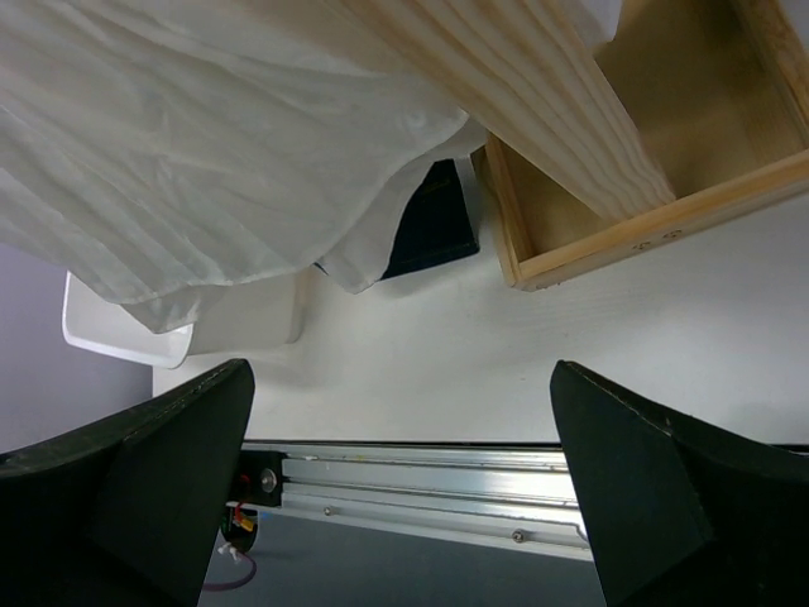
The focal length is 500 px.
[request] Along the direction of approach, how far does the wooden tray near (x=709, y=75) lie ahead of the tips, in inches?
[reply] 11.7
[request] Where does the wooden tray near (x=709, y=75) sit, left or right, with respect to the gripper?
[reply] right
